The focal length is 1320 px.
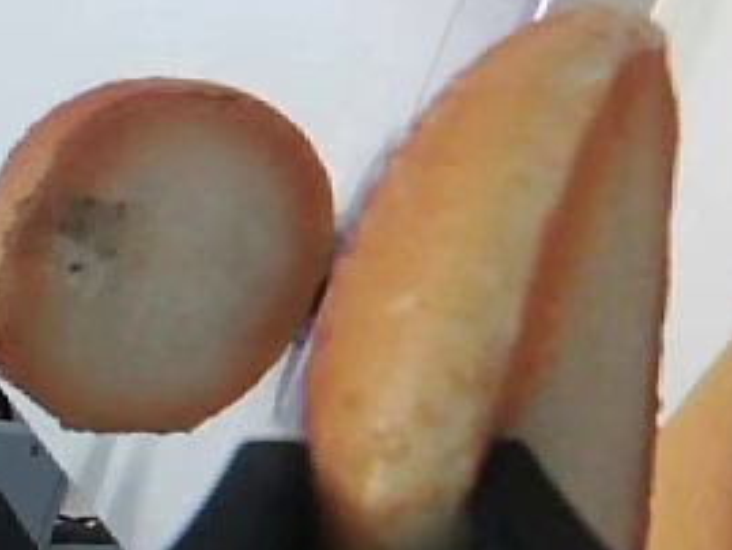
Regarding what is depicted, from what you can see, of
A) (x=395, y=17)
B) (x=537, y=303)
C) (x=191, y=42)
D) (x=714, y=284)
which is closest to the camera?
(x=537, y=303)

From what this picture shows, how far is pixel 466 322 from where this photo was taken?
0.115 metres

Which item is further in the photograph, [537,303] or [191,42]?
[191,42]

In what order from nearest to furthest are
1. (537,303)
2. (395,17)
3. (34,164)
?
(537,303) → (34,164) → (395,17)

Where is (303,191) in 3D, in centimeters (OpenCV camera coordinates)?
(-1.6, -2.2, 34.4)

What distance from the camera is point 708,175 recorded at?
28.2cm

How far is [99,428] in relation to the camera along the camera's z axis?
33.4cm

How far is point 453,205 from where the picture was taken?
0.123 metres

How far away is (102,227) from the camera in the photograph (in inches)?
12.36

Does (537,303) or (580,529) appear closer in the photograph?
(580,529)

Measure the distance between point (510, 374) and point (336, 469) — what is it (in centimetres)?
1.8

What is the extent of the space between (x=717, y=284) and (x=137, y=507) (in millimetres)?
224

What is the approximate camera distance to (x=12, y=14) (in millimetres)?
544

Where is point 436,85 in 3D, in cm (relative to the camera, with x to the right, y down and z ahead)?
(1.9, -5.0, 34.8)

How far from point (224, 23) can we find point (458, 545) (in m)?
0.344

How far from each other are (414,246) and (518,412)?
0.059ft

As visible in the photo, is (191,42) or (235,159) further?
(191,42)

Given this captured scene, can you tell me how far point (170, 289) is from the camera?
0.330 meters

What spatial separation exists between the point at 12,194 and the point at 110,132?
0.026 meters

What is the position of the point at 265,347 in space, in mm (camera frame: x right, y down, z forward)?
(-27, 19, 353)

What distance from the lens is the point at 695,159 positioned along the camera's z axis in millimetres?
285

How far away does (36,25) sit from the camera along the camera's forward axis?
52.7 cm

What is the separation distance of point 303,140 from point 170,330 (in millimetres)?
59
